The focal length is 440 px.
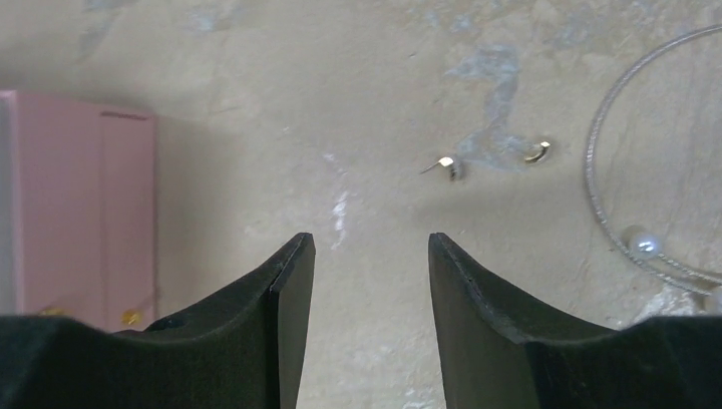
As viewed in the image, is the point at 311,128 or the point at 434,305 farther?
the point at 311,128

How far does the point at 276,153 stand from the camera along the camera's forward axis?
0.233 metres

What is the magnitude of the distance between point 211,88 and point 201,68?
0.013 metres

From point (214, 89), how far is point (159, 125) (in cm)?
4.2

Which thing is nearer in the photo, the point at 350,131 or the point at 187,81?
the point at 350,131

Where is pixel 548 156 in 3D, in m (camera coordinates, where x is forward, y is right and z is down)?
(0.192, 0.084, -0.021)

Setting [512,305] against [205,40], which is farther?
[205,40]

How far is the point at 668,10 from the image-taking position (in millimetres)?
173

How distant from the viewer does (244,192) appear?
0.240 m

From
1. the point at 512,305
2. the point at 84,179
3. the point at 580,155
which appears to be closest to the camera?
the point at 512,305

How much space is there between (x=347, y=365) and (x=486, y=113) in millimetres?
145

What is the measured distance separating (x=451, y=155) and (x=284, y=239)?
3.88 inches

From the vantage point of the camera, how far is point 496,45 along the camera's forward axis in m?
0.195

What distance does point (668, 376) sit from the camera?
0.033m

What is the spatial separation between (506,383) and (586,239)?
5.95 inches

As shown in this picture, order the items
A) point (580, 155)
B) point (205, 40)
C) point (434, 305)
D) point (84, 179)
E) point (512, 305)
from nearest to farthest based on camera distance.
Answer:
point (512, 305), point (434, 305), point (580, 155), point (84, 179), point (205, 40)

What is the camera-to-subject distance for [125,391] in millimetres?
44

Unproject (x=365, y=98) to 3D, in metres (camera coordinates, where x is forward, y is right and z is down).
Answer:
(0.216, 0.002, -0.052)

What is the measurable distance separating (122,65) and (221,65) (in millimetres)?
68

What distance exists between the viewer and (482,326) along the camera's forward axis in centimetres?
7.5

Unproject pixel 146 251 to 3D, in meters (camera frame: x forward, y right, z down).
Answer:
(0.254, -0.123, 0.027)

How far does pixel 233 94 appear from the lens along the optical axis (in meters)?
0.238

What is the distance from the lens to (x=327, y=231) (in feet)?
0.746
